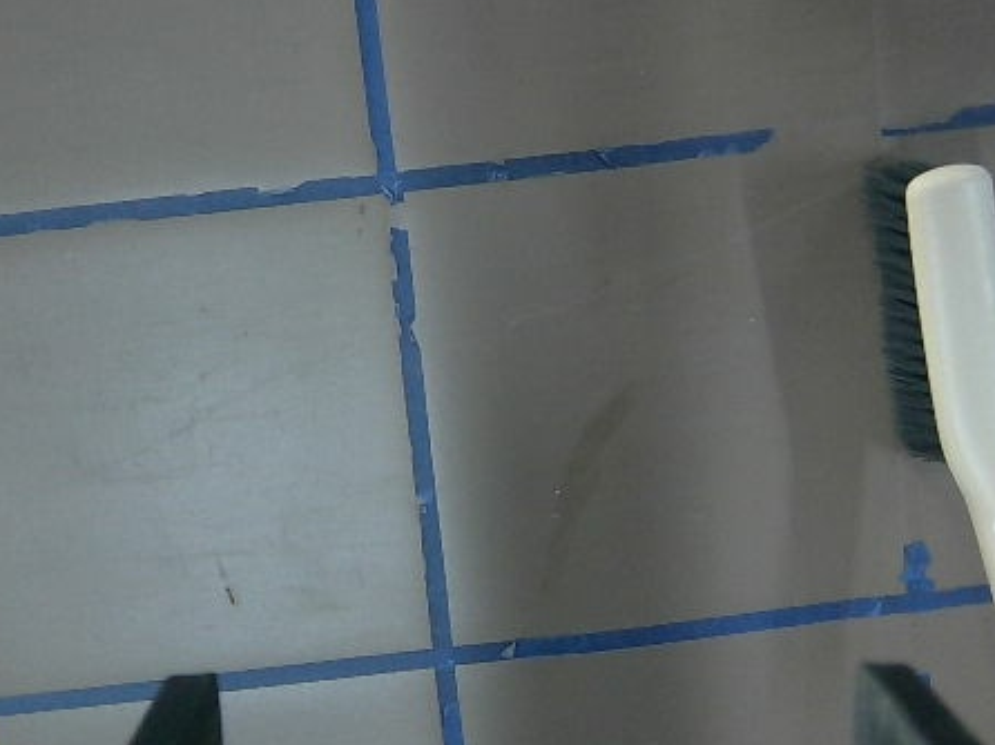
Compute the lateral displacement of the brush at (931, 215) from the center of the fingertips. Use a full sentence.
The off-center distance of the brush at (931, 215) from the gripper centerline is 19.2 centimeters right.
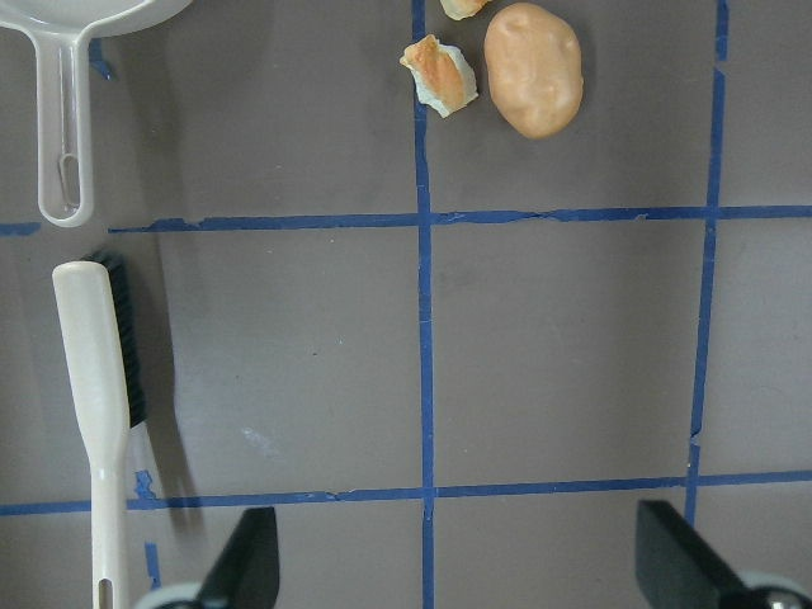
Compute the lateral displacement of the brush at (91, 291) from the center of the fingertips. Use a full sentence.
The off-center distance of the brush at (91, 291) from the gripper centerline is 23.9 centimeters left.
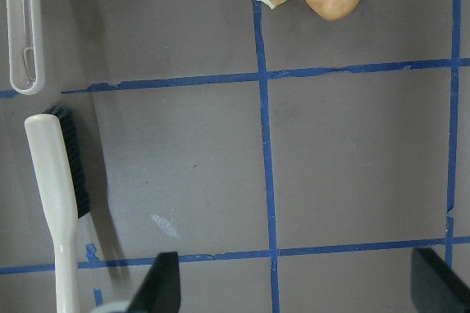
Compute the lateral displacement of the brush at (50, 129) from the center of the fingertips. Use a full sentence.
The off-center distance of the brush at (50, 129) from the gripper centerline is 25.1 centimeters left.
